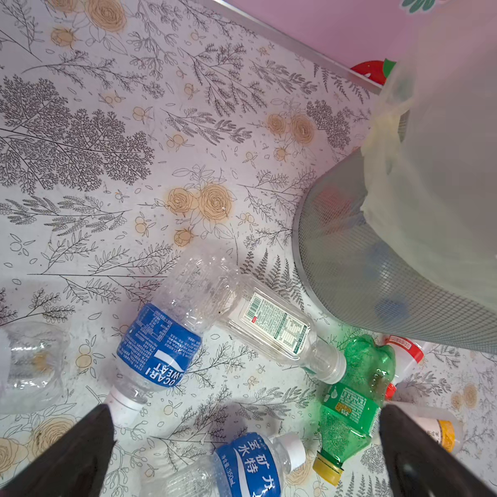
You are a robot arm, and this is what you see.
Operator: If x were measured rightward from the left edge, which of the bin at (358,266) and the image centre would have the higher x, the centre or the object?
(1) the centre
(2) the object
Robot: (2) the object
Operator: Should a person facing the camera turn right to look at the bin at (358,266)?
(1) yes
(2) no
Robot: (2) no
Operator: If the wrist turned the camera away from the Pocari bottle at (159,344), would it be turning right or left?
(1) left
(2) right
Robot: (2) right
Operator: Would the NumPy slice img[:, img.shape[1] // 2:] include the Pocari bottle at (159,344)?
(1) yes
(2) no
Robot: (2) no
